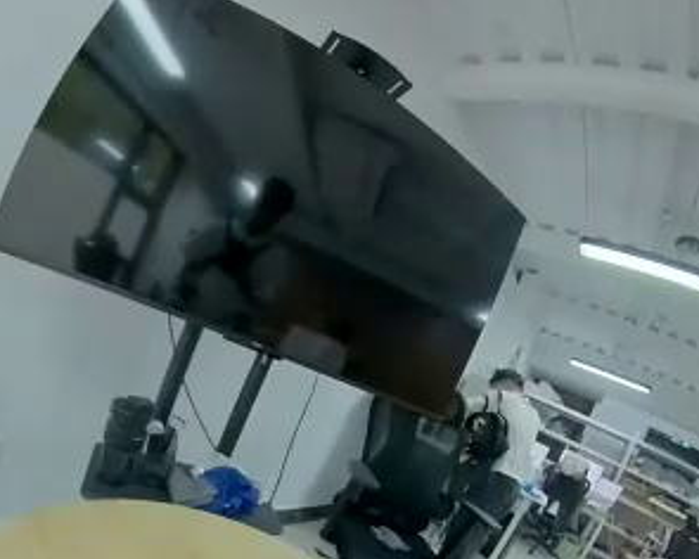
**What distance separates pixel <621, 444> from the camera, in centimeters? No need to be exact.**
359 cm

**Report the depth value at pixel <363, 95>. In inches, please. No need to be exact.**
33 in

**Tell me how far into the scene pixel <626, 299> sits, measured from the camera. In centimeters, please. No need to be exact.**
311 cm

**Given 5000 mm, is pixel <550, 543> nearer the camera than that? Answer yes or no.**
yes

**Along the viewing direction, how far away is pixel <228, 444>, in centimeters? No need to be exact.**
80 cm

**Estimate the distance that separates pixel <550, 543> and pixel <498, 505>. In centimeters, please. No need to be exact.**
266 cm

